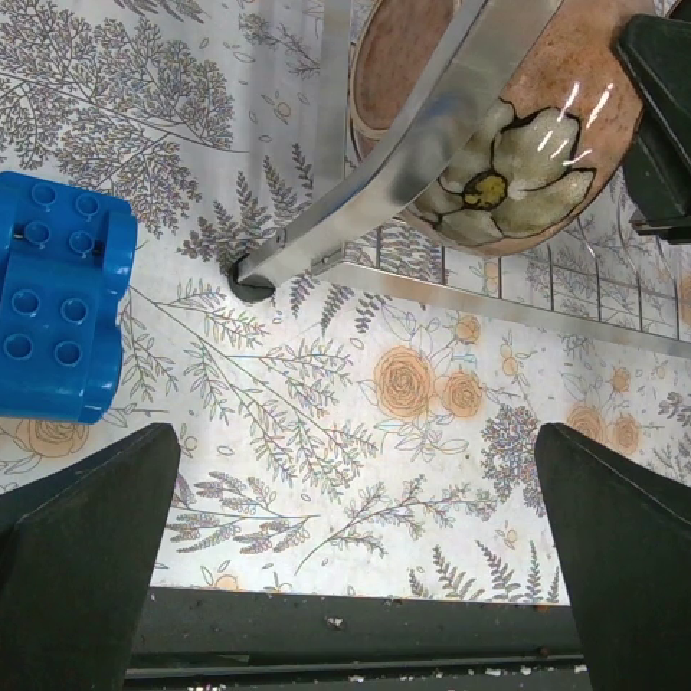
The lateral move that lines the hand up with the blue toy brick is 116 mm left.
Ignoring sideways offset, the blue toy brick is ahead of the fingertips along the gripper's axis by 78 mm.
